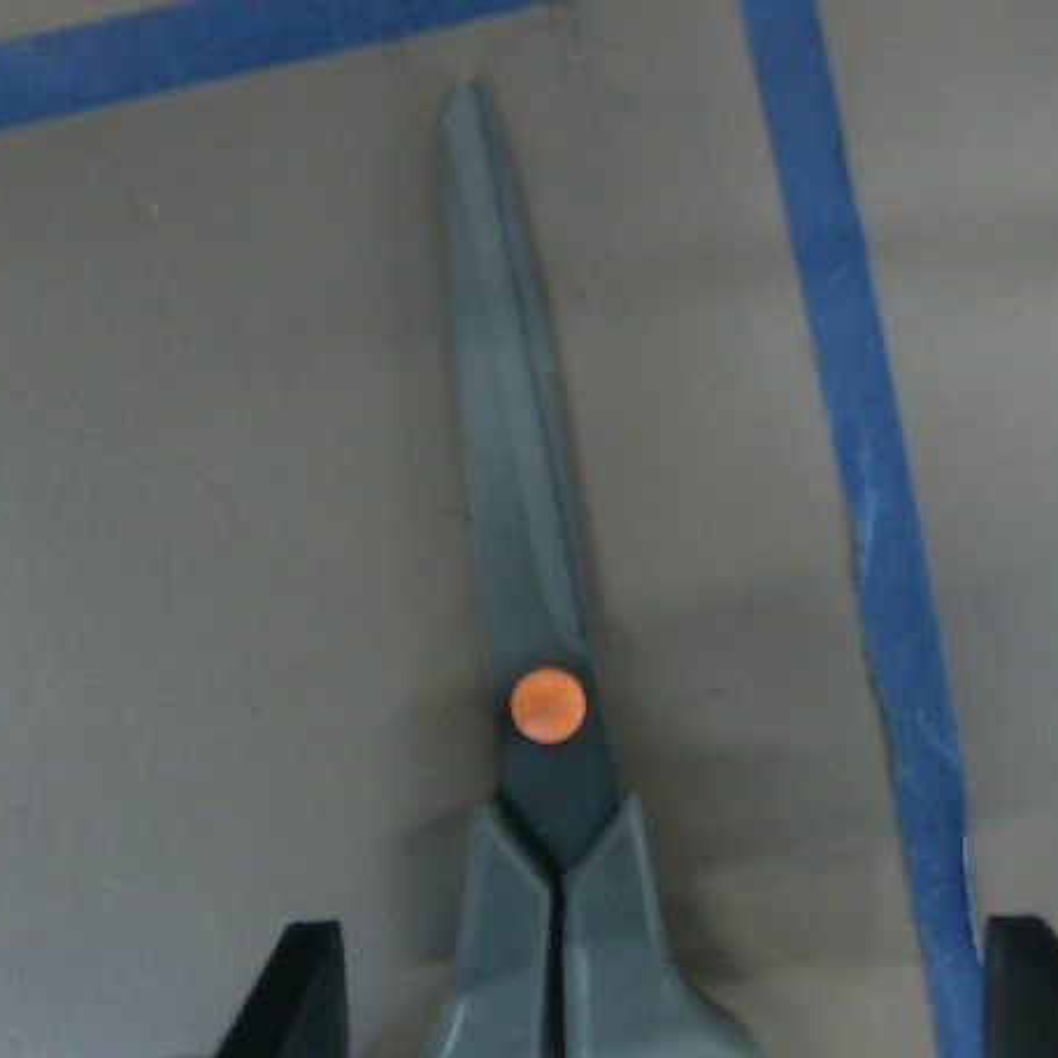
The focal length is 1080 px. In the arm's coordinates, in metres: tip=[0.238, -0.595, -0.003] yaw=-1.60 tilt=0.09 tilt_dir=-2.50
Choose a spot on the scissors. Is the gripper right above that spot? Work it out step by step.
Scissors: pixel (570, 1017)
Where the gripper would land: (656, 948)
Offset right in the image ≈ -0.013 m
Offset up in the image ≈ -0.006 m
Image right, in the arm's axes = (cos(yaw), sin(yaw)) = (cos(-1.60), sin(-1.60)) = (-0.029, -1.000)
Image up, in the arm's axes = (-sin(yaw), cos(yaw)) = (1.000, -0.029)
Move = offset right × image right + offset up × image up = -0.013 × (-0.029, -1.000) + (-0.006) × (1.000, -0.029) = (-0.006, 0.013) m
Target = tip + move = (0.238, -0.595) + (-0.006, 0.013) = (0.232, -0.582) m
Distance to move = √((-0.006)² + 0.013²) = 0.014 m
Lined up (within 0.02 m)? 0.014 < 0.02, so yes
